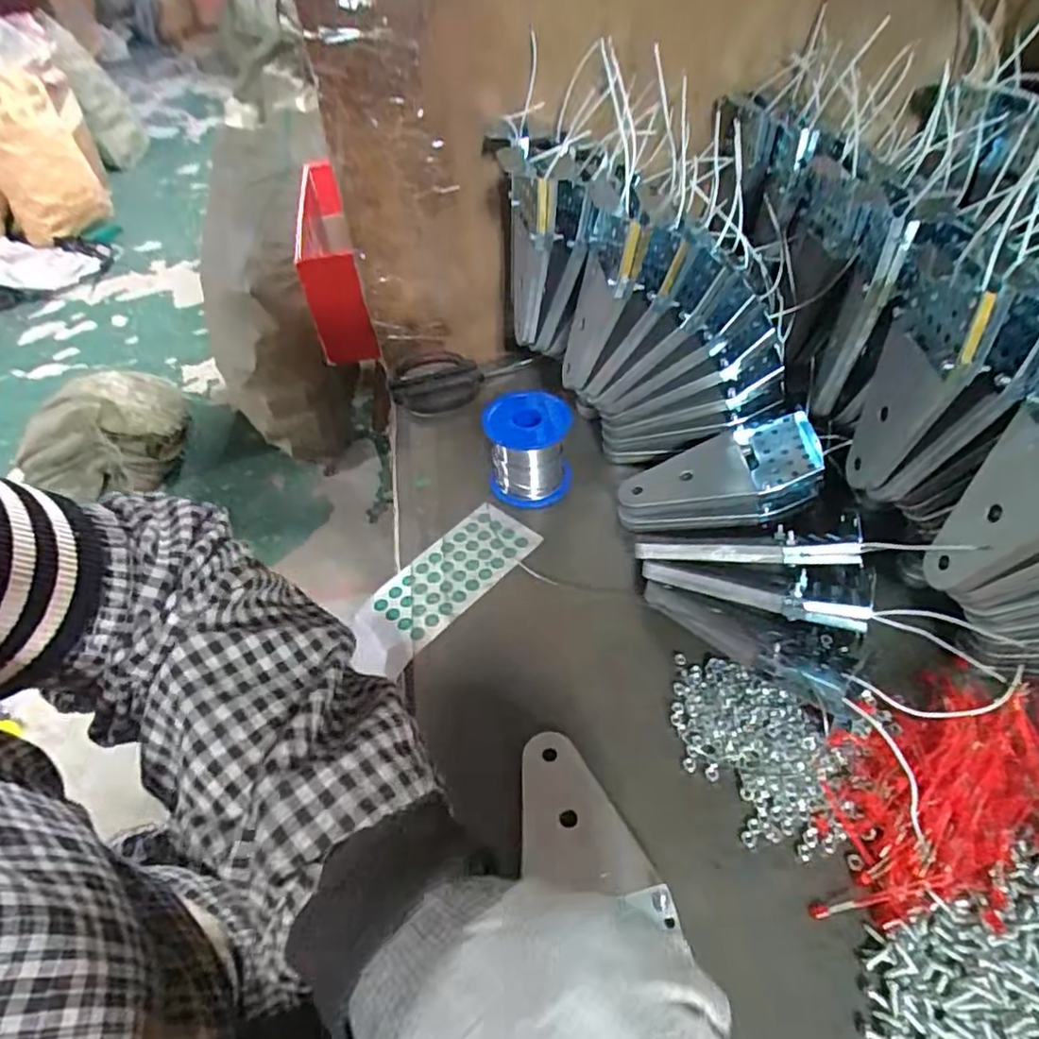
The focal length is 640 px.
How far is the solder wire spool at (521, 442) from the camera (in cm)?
48.4
